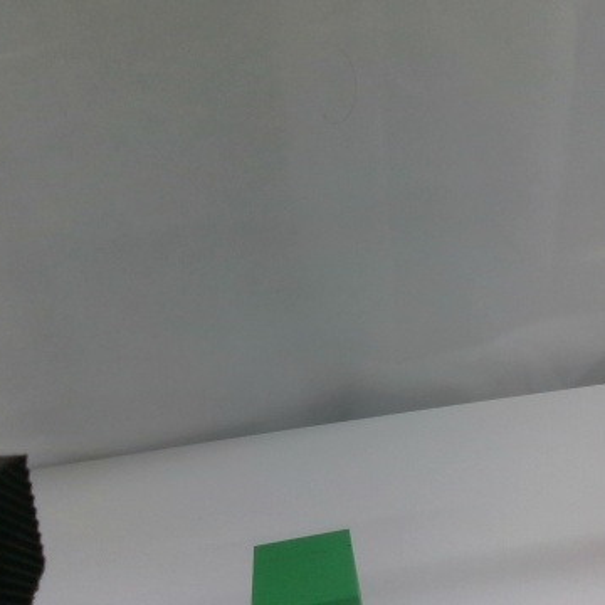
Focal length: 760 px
Q1. Compute the left/right, up/down and forward/back components of the move to the green cube, in the hand frame. Roughly is fine. Spell it out.
A1. Left one inch, then down seven inches, then forward eight inches.

